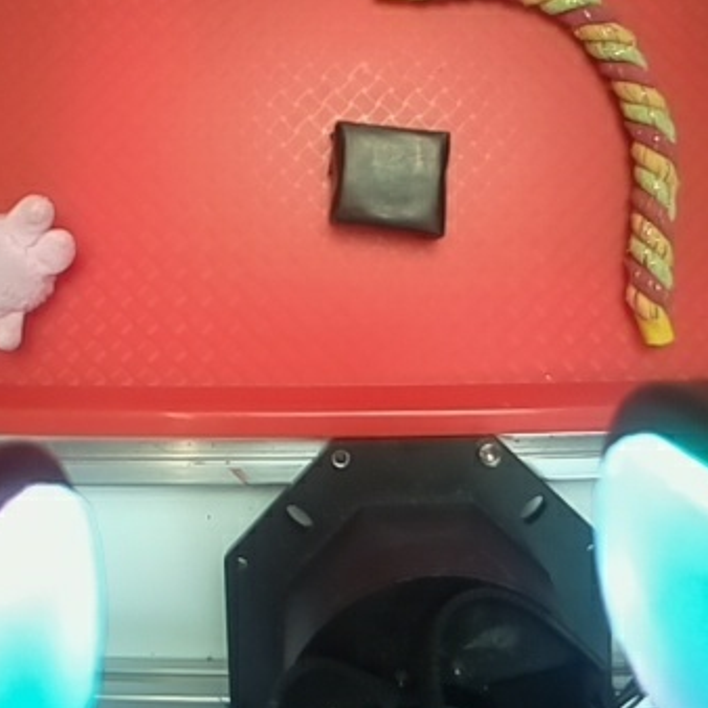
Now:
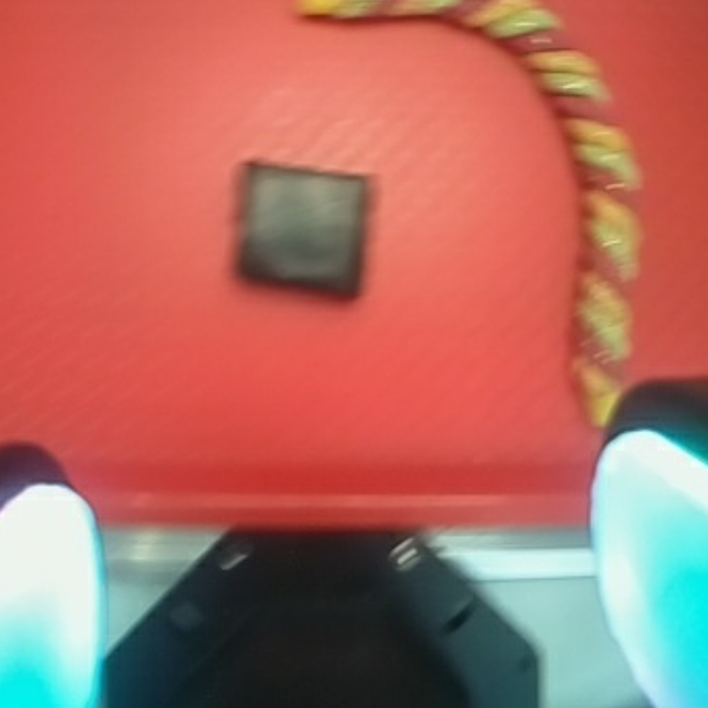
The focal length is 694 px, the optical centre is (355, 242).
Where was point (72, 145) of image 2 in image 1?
[183, 113]
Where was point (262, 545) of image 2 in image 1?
[366, 448]
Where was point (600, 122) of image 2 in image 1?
[641, 85]
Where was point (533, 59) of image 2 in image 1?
[582, 31]
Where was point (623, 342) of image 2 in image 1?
[669, 274]
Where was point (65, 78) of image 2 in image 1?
[176, 56]
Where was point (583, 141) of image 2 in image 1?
[628, 101]
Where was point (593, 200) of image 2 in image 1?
[639, 152]
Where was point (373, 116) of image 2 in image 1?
[444, 83]
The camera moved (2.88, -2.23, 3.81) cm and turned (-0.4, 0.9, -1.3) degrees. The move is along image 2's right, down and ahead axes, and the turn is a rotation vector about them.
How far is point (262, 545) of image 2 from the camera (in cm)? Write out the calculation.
Same point in image 1: (366, 448)
Lens distortion: small
With the camera's turn undone = (366, 448) rotated by (0.4, -0.9, 1.3) degrees = (350, 443)
Parallax in y = 443 − 545 = -102 px
Pixels from centre = 443 − 242 = 201 px
Depth = (focal length × move down − pixels from centre × move ahead) ÷ parallax = (694 × (-2.23) − 201 × 3.81) ÷ (-102) = (-1547.62 − 765.81) ÷ (-102) = -2313.43 ÷ (-102) = 22.7 cm
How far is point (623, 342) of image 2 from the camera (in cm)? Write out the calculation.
Same point in image 1: (669, 274)
Lens distortion: small
With the camera's turn undone = (669, 274) rotated by (0.4, -0.9, 1.3) degrees = (655, 276)
Parallax in y = 276 − 342 = -66 px
Pixels from centre = 276 − 242 = 34 px
Depth = (focal length × move down − pixels from centre × move ahead) ÷ parallax = (694 × (-2.23) − 34 × 3.81) ÷ (-66) = (-1547.62 − 129.54) ÷ (-66) = -1677.16 ÷ (-66) = 25.4 cm
